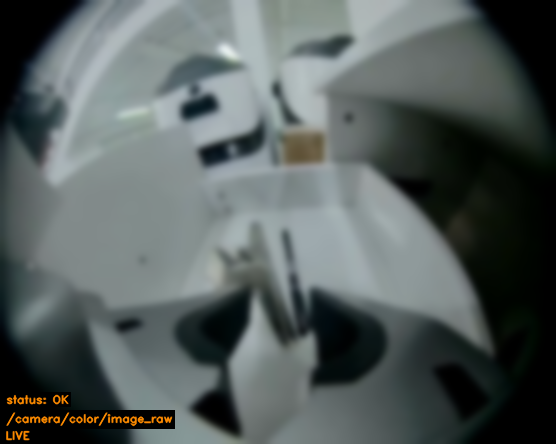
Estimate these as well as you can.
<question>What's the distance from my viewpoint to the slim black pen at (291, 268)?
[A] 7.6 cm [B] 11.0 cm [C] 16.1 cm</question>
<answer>C</answer>
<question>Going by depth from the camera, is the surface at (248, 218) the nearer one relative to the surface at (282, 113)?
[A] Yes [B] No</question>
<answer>A</answer>
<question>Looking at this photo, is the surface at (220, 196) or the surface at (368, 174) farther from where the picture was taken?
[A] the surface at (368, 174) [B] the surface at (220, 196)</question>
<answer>B</answer>
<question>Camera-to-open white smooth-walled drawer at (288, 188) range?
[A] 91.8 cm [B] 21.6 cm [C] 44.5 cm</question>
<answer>B</answer>
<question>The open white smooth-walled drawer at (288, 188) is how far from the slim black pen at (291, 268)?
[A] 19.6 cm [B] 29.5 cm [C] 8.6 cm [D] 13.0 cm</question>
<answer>D</answer>
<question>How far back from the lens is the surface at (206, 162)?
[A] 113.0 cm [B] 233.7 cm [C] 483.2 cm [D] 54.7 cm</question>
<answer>D</answer>
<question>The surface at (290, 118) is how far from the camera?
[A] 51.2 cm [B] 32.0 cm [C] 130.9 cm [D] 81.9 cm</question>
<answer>A</answer>
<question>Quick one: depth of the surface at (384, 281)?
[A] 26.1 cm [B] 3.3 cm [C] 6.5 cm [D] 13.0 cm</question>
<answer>D</answer>
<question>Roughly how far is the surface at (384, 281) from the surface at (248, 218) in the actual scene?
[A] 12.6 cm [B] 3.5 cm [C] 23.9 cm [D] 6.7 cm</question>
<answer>C</answer>
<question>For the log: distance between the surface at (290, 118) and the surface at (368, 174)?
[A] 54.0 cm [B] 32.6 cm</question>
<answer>A</answer>
